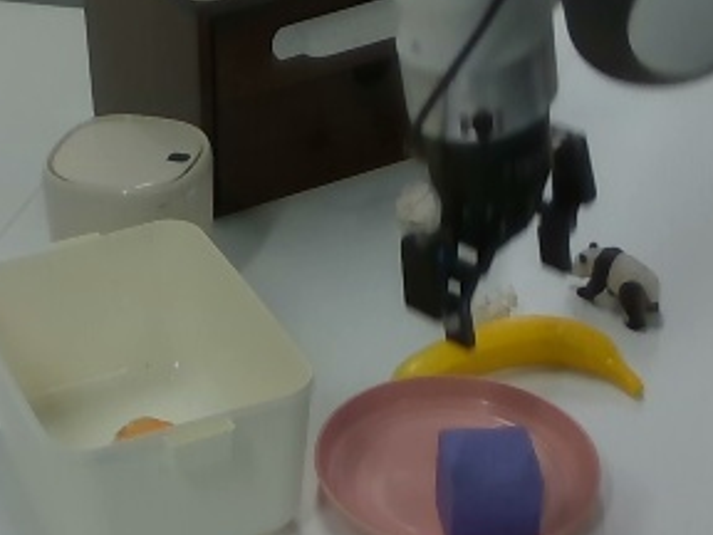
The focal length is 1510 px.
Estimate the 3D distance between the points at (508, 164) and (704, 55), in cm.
16.6
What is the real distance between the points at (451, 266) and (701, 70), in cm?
24.0
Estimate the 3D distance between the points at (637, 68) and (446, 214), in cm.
20.2
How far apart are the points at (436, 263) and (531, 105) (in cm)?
11.3
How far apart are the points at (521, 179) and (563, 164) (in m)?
0.082
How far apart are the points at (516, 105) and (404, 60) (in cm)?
6.7
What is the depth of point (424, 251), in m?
0.912
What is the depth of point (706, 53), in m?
0.726
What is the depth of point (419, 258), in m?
0.920
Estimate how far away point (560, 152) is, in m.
0.955
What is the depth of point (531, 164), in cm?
88.7
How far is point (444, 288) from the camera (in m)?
0.930
